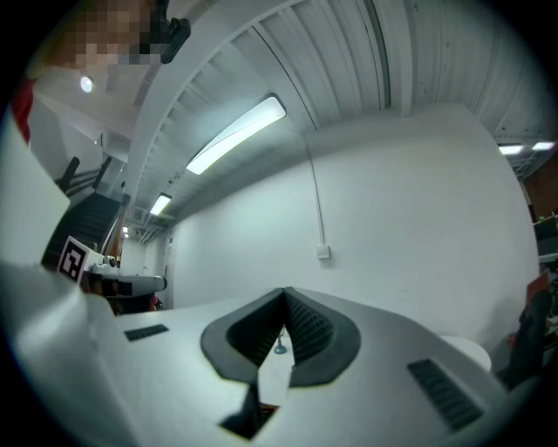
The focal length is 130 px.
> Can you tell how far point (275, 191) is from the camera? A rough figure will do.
~1272 mm.
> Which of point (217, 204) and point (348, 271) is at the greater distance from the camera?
Point (217, 204).
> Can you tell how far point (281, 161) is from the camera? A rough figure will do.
~1356 mm.
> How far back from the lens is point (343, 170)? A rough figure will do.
~957 mm.
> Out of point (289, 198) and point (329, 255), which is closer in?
Point (329, 255).
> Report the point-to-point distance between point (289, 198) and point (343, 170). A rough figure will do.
~514 mm.
